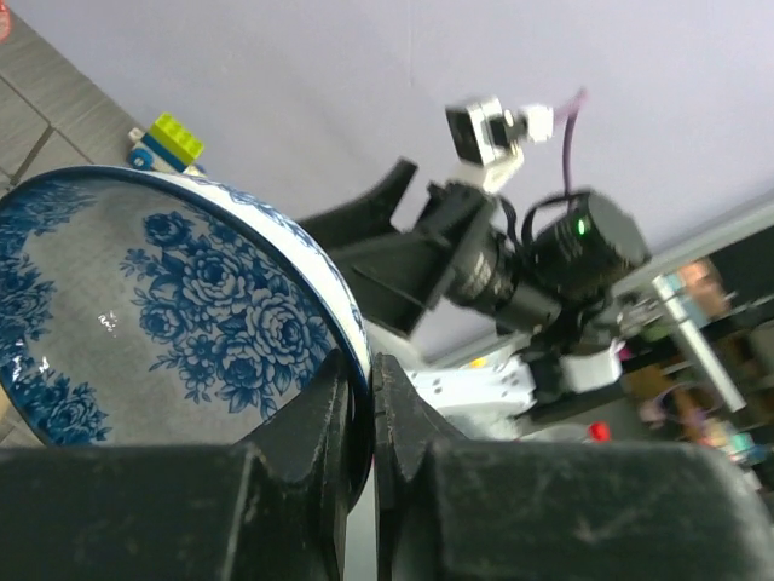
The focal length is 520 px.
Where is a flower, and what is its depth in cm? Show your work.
Pixel: (166, 226)
Edge pixels: (146, 233), (190, 226)
Apparent size = sqrt((190 - 146)^2 + (233 - 226)^2) = 45 px
Physical size: about 1.3 cm
Distance = focal length * physical size / apparent size = 520 * 1.3 / 45 = 15.0 cm
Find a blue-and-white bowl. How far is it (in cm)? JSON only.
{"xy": [162, 299], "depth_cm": 16.6}
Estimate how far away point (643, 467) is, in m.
0.033
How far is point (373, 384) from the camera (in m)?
0.111
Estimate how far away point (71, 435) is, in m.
0.168
